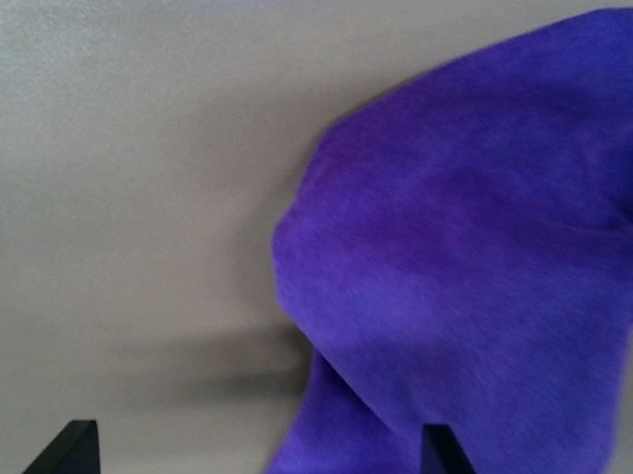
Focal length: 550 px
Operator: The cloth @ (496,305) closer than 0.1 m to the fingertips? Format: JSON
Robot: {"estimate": true}
